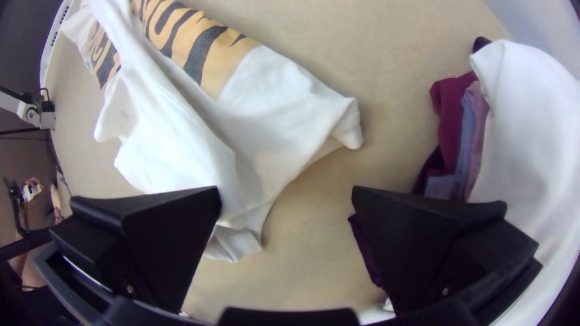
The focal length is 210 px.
<question>Which of the spot at 211,99 or the spot at 371,121 is the shorter distance from the camera?
a: the spot at 371,121 b: the spot at 211,99</question>
<answer>b: the spot at 211,99</answer>
<question>Give the 3D distance separating the spot at 211,99 and the spot at 161,40.
a: 89 millimeters b: 132 millimeters c: 59 millimeters d: 40 millimeters</question>
<answer>a: 89 millimeters</answer>
<question>Which would the camera see as farther away: the spot at 203,138 or the spot at 308,220?
a: the spot at 308,220 b: the spot at 203,138</question>
<answer>a: the spot at 308,220</answer>
<question>Give me the depth of the spot at 161,40.
a: 77 millimeters b: 40 millimeters c: 150 millimeters</question>
<answer>c: 150 millimeters</answer>
